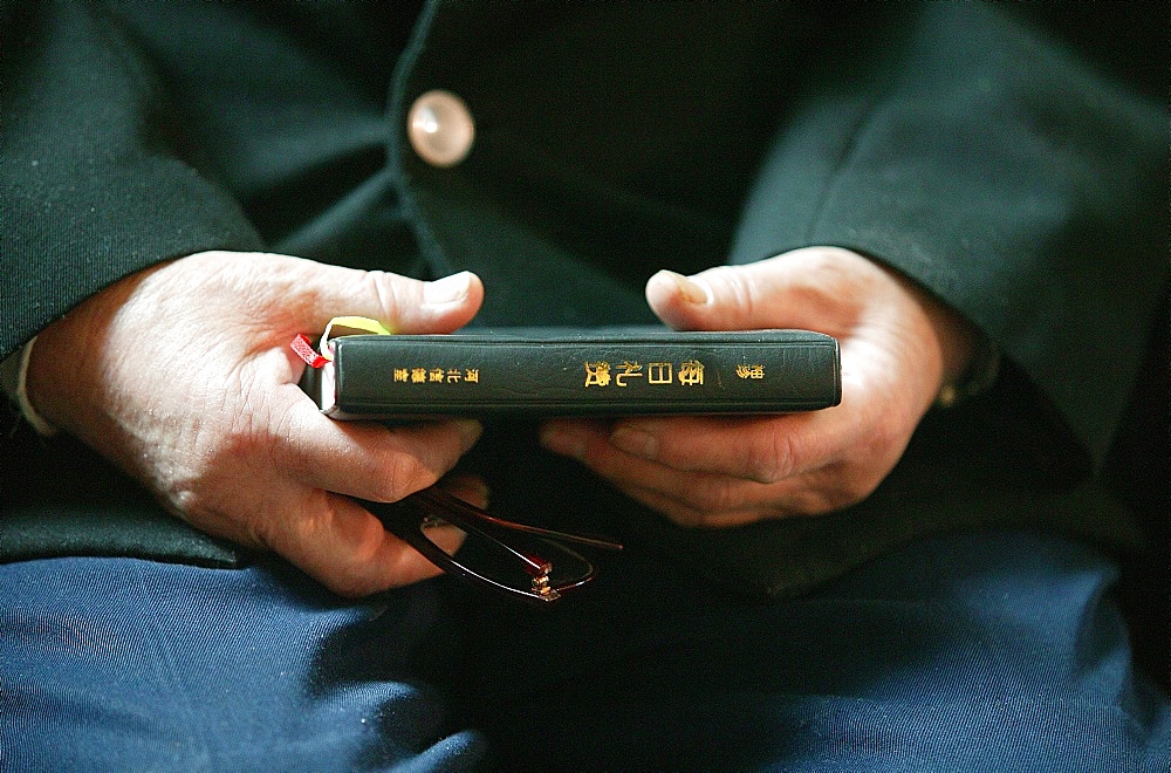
Query: Need to know how long the black book at (575, 375) is before moving on. Answer in millimetres. Tell me briefly.
Result: Maybe 177 mm.
Query: Which one is closer to the lens, the folded eyeglasses at (491, 547) or the black book at (575, 375), in this image? Tell me briefly.
Result: The black book, it seems.
